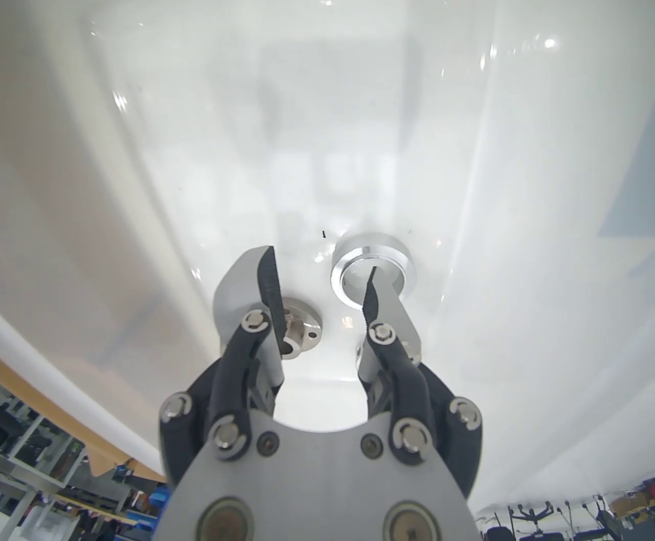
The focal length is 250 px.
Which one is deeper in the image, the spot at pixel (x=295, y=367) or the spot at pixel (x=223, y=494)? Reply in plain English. Measured from the camera, the farther of the spot at pixel (x=223, y=494) and the spot at pixel (x=295, y=367) is the spot at pixel (x=295, y=367).
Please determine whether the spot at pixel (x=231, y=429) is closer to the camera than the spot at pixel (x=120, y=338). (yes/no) yes
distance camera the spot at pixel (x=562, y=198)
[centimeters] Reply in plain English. The estimated depth of the spot at pixel (x=562, y=198) from the camera is 11.7 centimeters.
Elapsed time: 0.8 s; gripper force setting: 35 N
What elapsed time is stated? 0.8 s
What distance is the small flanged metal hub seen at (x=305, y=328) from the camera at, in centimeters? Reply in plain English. The distance from the camera to the small flanged metal hub seen at (x=305, y=328) comes out to 18.0 centimeters.
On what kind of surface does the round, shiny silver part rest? The round, shiny silver part rests on a glossy white surface.
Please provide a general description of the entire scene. A two-fingered gripper in grey and black is positioned over a glossy white surface on which metal parts are resting. Beyond the edges of the white surface, a cluttered indoor space with shelving and assorted equipment is partly visible.
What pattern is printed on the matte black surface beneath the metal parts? The surface beneath the metal parts is not matte black; it is glossy white and has no evident printed pattern.
